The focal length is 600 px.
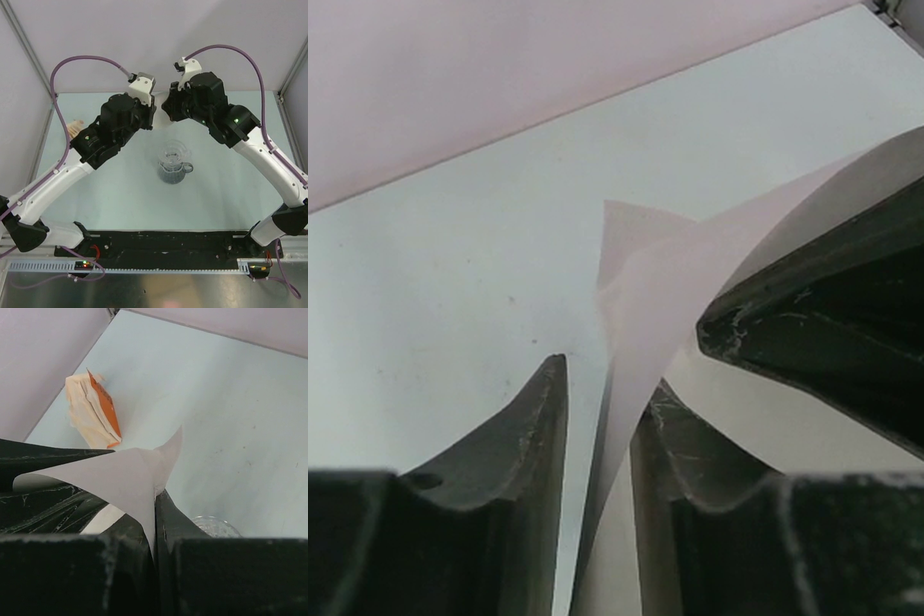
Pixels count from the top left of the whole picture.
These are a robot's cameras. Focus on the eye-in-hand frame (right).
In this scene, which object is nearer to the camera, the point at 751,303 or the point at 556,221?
the point at 751,303

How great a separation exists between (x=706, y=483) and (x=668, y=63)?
2.345 ft

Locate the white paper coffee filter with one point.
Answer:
[645,298]

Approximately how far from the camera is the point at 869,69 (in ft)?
2.368

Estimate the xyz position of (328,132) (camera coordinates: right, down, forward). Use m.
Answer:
(-0.282, -0.173, 0.574)

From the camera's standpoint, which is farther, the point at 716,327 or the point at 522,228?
the point at 522,228

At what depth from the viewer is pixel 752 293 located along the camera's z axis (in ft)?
0.421

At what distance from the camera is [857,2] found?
789mm

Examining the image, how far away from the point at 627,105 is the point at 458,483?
2.212 feet

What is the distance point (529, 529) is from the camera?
0.237ft

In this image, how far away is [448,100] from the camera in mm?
610

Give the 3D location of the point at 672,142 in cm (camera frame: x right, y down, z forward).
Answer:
(6.2, -18.6, 67.0)

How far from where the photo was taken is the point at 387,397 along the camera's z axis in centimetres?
53.6

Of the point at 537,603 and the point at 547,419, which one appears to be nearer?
the point at 537,603

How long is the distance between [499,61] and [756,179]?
0.976ft

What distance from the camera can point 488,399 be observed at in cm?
53.4

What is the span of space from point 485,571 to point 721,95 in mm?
719

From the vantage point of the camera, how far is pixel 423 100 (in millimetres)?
595
